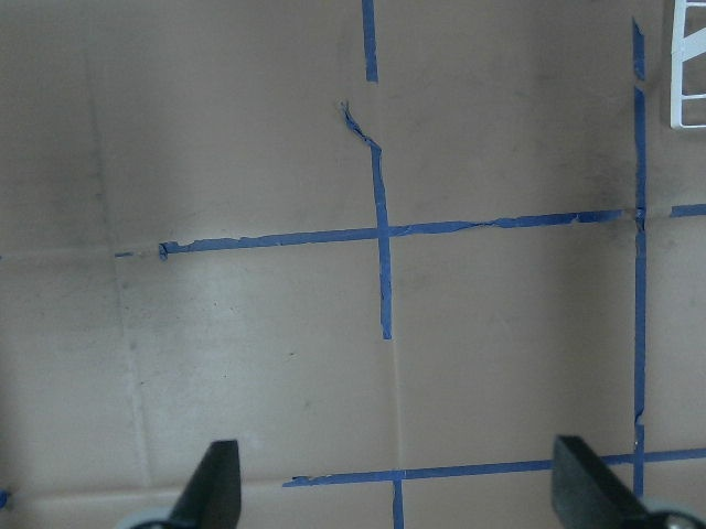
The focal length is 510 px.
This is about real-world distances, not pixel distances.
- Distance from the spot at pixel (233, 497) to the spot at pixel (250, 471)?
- 395 millimeters.
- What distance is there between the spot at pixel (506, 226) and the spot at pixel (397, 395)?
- 190 millimeters.
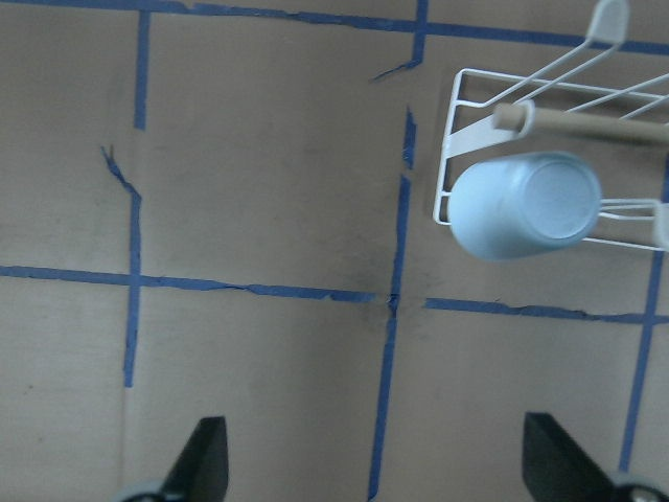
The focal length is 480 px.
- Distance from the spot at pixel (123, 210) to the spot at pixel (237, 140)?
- 121 millimeters.
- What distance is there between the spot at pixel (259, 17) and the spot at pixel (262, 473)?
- 419 millimeters.
